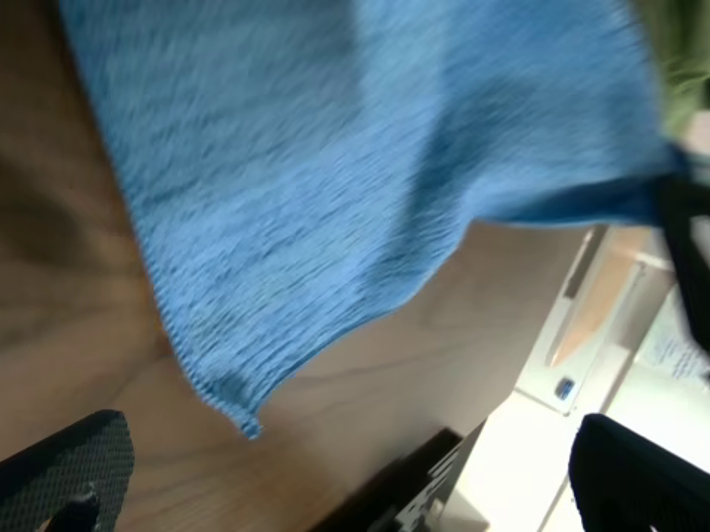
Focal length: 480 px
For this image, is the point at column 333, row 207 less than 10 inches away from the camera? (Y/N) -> Y
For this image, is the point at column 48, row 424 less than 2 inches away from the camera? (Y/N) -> N
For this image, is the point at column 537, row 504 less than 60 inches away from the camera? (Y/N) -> N
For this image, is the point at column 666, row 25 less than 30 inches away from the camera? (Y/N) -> Y
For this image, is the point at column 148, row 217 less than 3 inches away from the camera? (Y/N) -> N
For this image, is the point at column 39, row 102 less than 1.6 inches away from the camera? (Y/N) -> N
